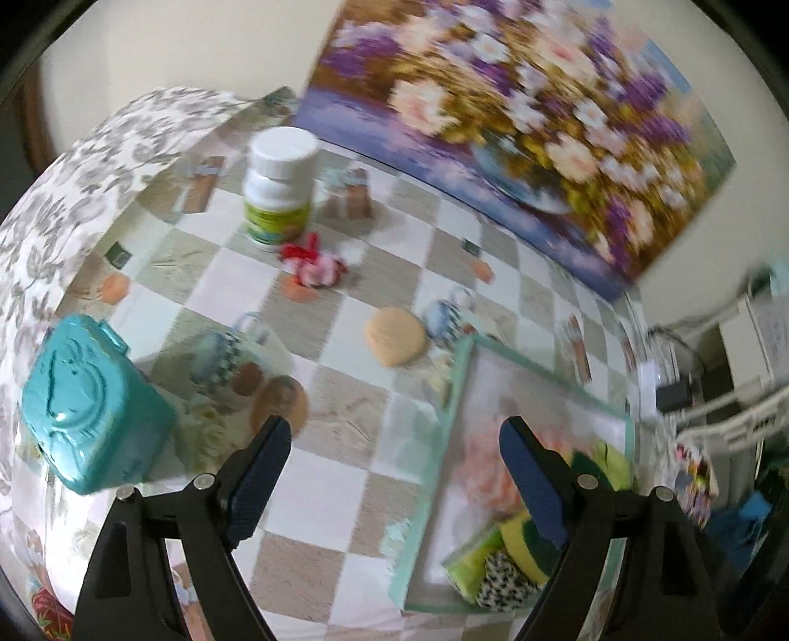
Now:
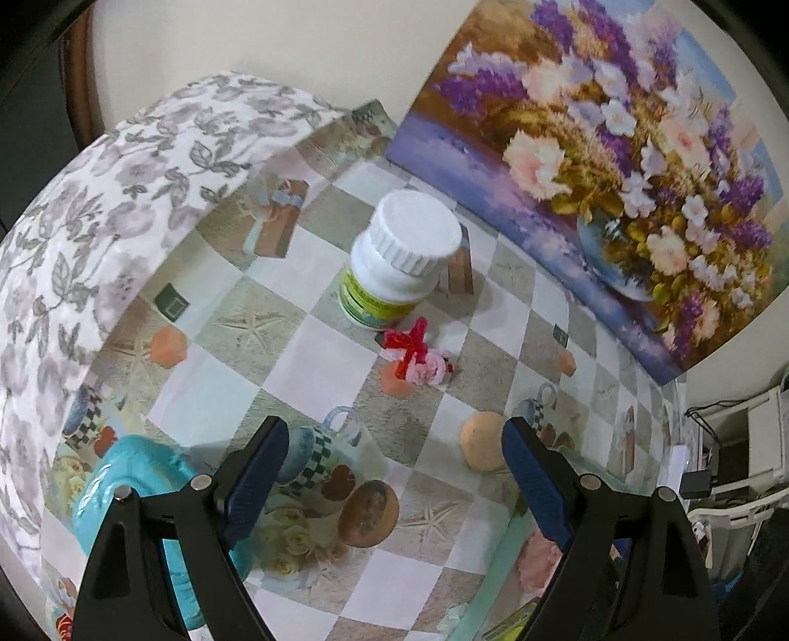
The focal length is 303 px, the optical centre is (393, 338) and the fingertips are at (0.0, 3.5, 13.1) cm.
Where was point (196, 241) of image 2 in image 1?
[136, 209]
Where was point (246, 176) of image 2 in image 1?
[176, 160]
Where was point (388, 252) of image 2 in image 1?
[262, 168]
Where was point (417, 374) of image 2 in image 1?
[311, 276]
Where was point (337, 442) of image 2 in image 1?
[245, 342]
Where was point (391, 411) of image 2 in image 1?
[294, 313]
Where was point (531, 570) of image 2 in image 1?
[478, 479]
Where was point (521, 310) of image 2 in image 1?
[424, 228]
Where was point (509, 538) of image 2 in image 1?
[439, 437]
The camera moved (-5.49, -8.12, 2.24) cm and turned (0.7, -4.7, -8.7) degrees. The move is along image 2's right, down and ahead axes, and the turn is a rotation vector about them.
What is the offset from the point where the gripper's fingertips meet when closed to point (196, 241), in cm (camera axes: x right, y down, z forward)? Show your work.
Same point in image 1: (136, 209)
Lens distortion: too large to triangulate
Depth by eye ~ 18.7 cm
Right of the camera ~ -15.1 cm
Down from the camera ~ -7.4 cm
From the fingertips = (right, down, depth) - fingertips = (-15.1, -7.4, 18.7) - (0.0, 3.5, 13.1) = (-15.1, -10.9, 5.6) cm
Between the fingers? no
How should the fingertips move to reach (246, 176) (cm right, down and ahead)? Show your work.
Same point in image 1: (176, 160)
Lens distortion: too large to triangulate
Depth by eye ~ 24.4 cm
Right of the camera ~ -14.6 cm
Down from the camera ~ -16.2 cm
From the fingertips = (right, down, depth) - fingertips = (-14.6, -16.2, 24.4) - (0.0, 3.5, 13.1) = (-14.6, -19.7, 11.3) cm
Between the fingers? no
